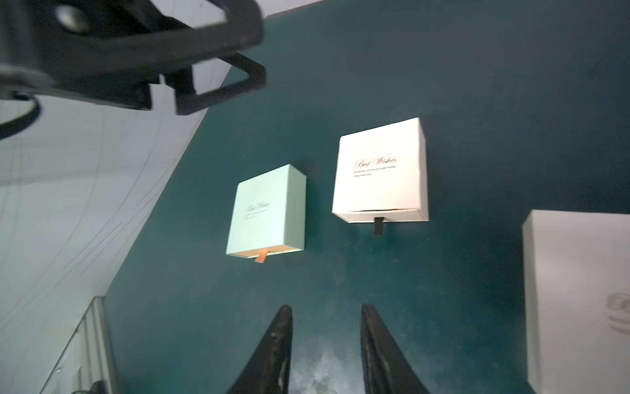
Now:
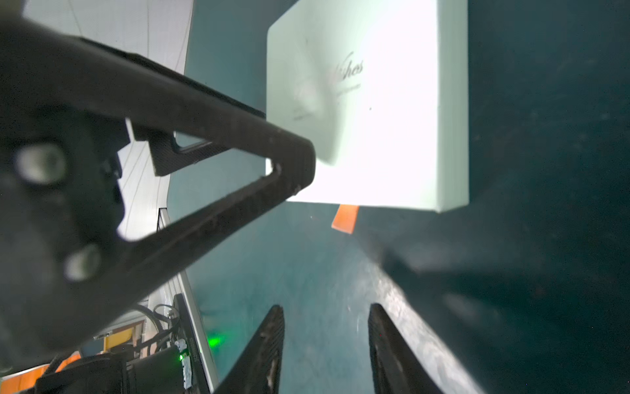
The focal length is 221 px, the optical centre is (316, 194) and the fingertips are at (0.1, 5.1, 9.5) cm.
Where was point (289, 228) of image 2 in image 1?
[226, 279]
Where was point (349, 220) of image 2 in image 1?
[263, 255]
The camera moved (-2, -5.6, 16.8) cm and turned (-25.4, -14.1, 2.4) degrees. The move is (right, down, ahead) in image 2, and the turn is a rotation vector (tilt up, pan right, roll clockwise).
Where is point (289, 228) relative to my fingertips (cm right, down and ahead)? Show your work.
Same point in image 1: (226, 279)
Lens distortion: small, but non-square pixels can throw off triangulation
Depth by eye ≈ 17.0 cm
Right of the camera = (x − centre x) × depth / focal length = (289 − 316) × 17.0 / 221 = -2.1 cm
Down from the camera = (y − centre y) × depth / focal length = (228 − 194) × 17.0 / 221 = 2.6 cm
Offset = (right, down, depth) − fingertips = (-2.1, 2.6, 17.0) − (0.1, 5.1, 9.5) = (-2.2, -2.5, 7.5) cm
Between the fingers? no
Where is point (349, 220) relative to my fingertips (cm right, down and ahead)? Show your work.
Same point in image 1: (263, 255)
Lens distortion: small, but non-square pixels can throw off triangulation
Depth by eye ≈ 13.1 cm
Right of the camera ≈ 1.9 cm
Down from the camera ≈ 1.4 cm
Offset = (right, down, depth) − fingertips = (1.9, 1.4, 13.1) − (0.1, 5.1, 9.5) = (1.8, -3.7, 3.6) cm
Between the fingers? no
